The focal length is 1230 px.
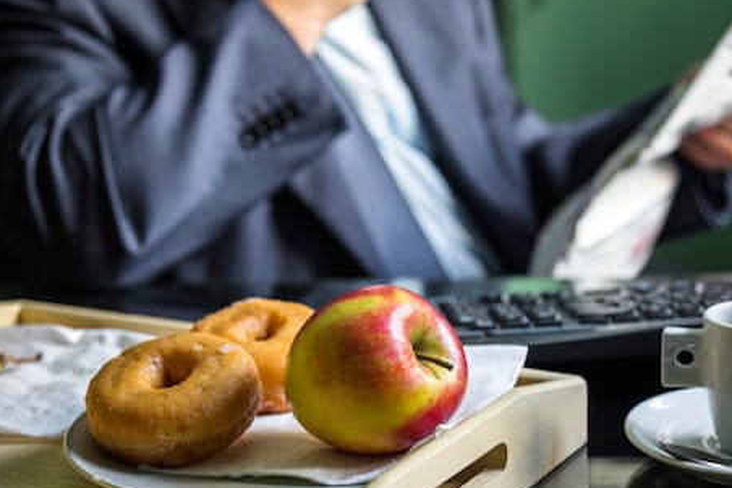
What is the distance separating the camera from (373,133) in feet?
5.04

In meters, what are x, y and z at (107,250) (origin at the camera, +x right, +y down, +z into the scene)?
(-0.27, 0.01, 1.29)

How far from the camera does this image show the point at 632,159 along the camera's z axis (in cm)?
128

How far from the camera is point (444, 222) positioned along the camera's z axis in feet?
5.20

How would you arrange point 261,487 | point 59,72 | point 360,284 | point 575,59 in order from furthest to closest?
point 575,59, point 59,72, point 360,284, point 261,487

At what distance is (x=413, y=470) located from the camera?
592mm

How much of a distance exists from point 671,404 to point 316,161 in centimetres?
74

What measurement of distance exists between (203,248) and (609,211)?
466 millimetres

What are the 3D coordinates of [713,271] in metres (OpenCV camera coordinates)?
(0.78, 0.06, 2.76)

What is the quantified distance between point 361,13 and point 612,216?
1.62ft

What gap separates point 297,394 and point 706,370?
0.24 meters

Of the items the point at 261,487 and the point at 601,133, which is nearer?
the point at 261,487

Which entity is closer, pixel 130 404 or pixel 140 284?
pixel 130 404

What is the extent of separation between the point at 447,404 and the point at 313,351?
0.08m

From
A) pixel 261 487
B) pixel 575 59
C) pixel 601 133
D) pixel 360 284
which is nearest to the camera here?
pixel 261 487

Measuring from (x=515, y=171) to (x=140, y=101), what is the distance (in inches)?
23.6

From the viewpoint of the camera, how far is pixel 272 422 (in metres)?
0.72

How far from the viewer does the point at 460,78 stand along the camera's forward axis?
5.47 ft

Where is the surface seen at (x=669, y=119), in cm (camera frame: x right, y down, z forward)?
(31, -13, 124)

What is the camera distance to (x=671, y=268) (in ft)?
5.62

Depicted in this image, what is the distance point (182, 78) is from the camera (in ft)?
4.34

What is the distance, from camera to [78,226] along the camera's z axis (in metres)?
1.29

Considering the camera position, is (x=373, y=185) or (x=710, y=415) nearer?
(x=710, y=415)
